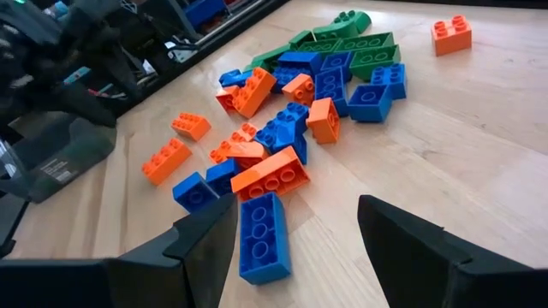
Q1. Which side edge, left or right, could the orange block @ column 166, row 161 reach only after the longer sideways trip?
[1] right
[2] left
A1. 1

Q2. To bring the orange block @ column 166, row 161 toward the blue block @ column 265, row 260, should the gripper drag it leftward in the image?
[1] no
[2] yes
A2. 1

